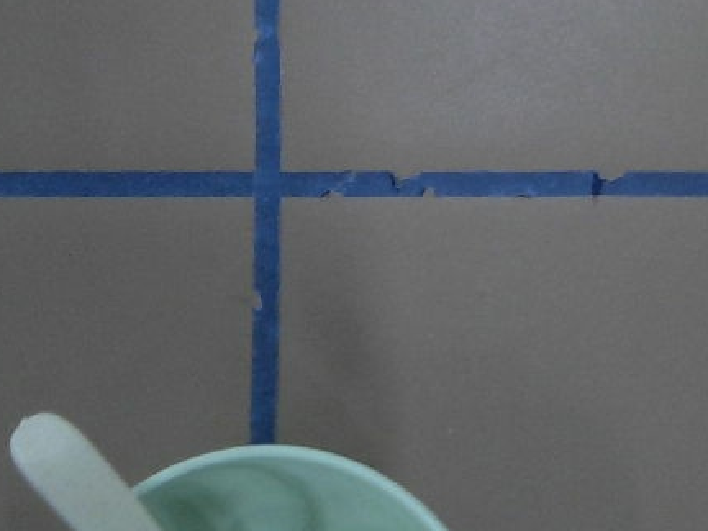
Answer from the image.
1. What's the depth to the surface at 233,231 (inches)? Just the number.
11
2. What's the distance to the surface at 497,418 from the camera position (inches)? Just the number.
11
3. In this picture, how far from the camera is the surface at 305,2 (inches)? Just the number.
12
4. Not the pixel distance, the real one: how far is the surface at 497,418 from the surface at 305,2 (inches)? Just the number.
7
5. Work out how far the surface at 454,299 is from the camera's viewpoint. [inches] Just the number.
11
6. What distance is the surface at 161,2 from the camera at (inches)? Just the number.
12
7. The surface at 559,289 — depth (inches)? Just the number.
11
8. The surface at 99,313 — depth (inches)? Just the number.
11
